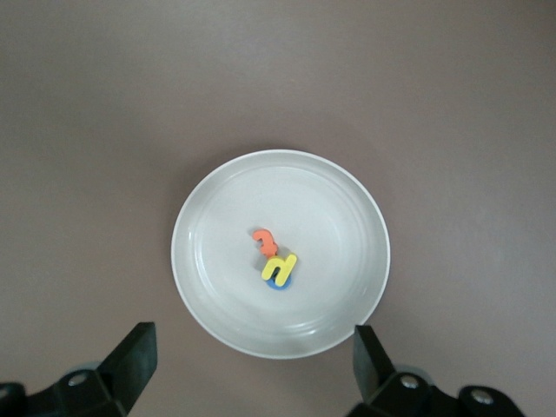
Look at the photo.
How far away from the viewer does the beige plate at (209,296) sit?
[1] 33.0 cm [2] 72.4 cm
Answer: 1
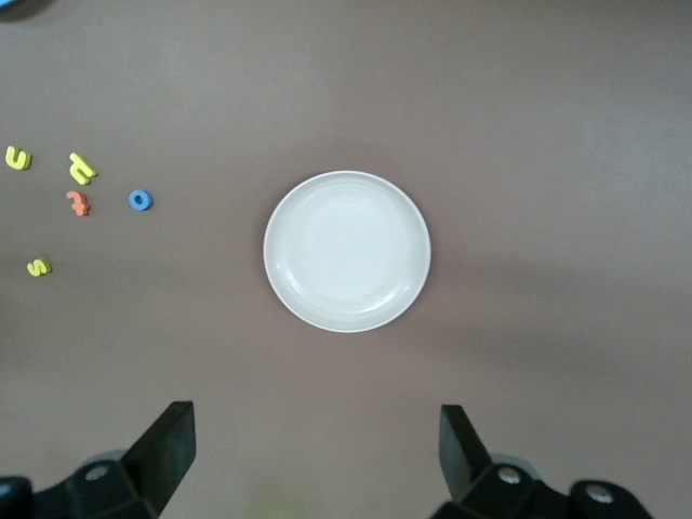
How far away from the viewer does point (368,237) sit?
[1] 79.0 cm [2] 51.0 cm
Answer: 2
